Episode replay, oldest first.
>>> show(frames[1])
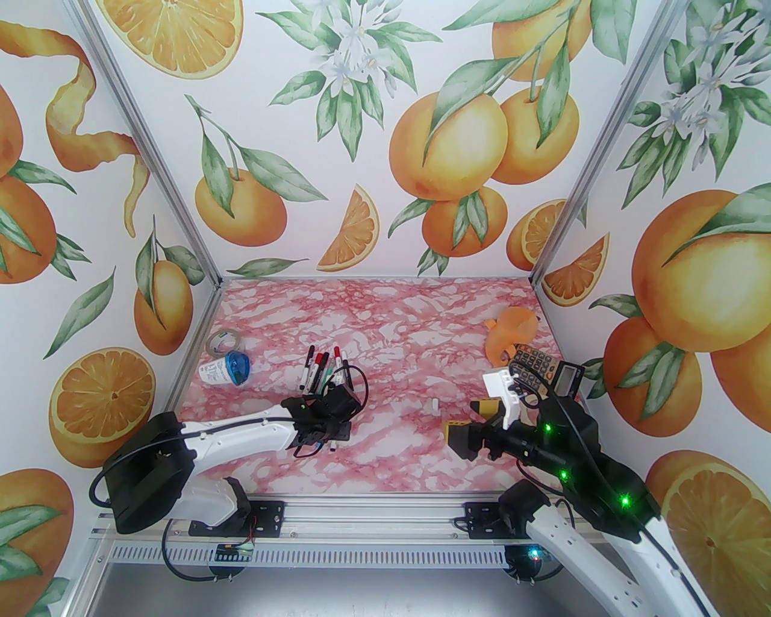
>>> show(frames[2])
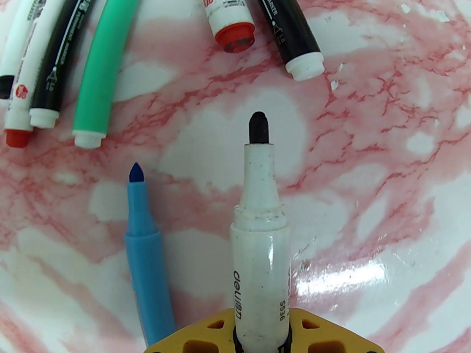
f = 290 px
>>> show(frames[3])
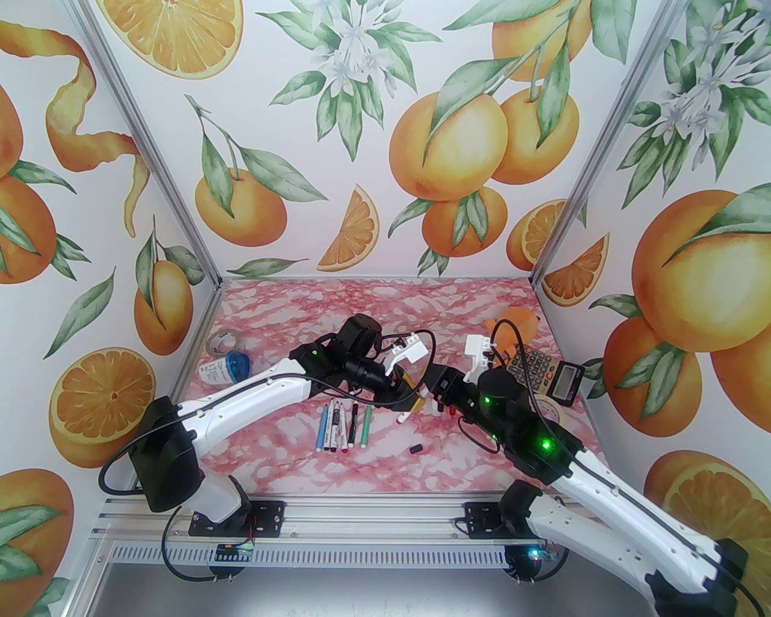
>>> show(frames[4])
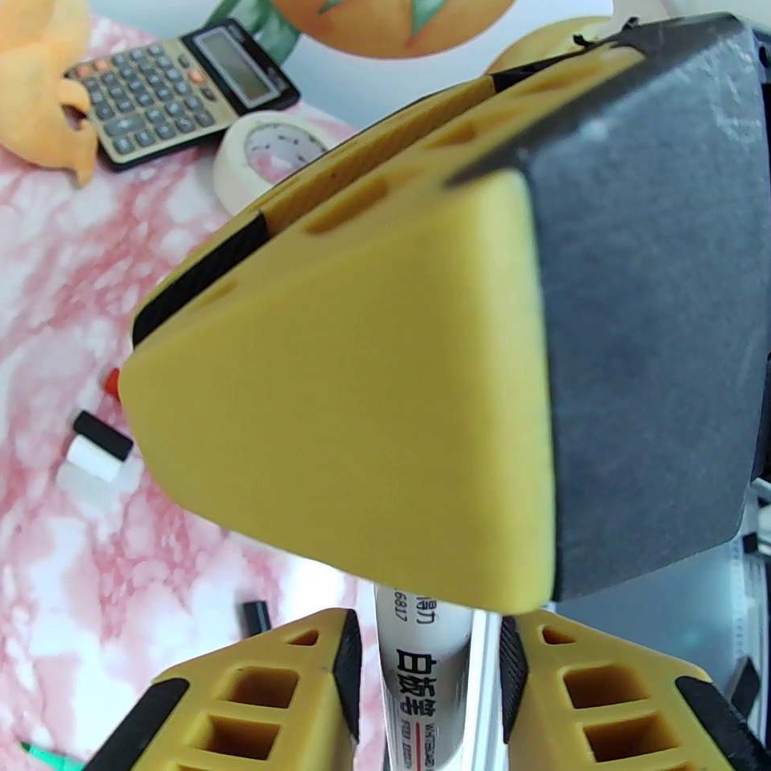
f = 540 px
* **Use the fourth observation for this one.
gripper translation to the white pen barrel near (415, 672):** Right: 2mm, down: 4mm, back: 12mm
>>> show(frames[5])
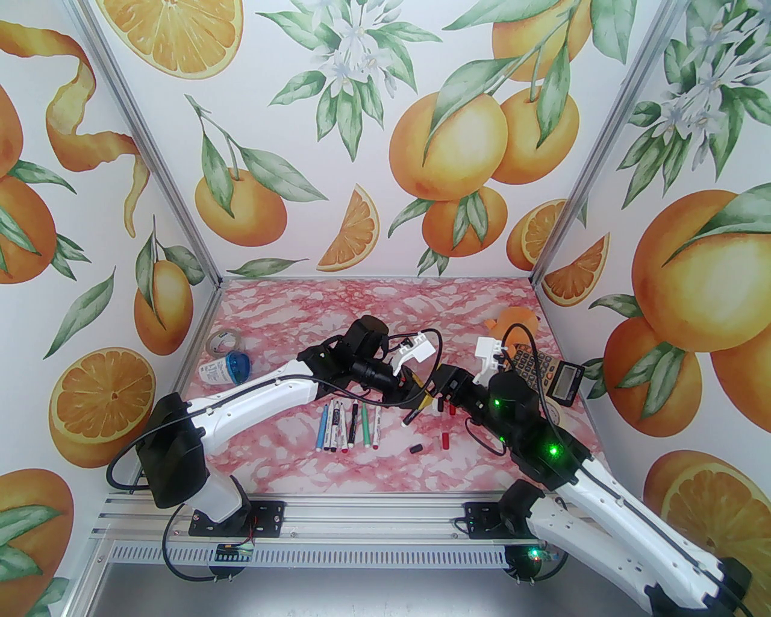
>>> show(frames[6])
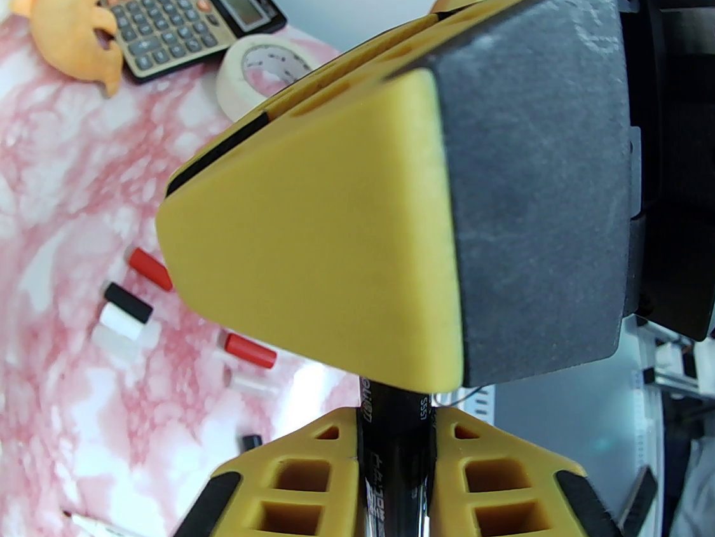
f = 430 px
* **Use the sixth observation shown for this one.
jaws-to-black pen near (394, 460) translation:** Right: 4mm, down: 3mm, back: 12mm
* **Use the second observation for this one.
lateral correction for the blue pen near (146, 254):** Left
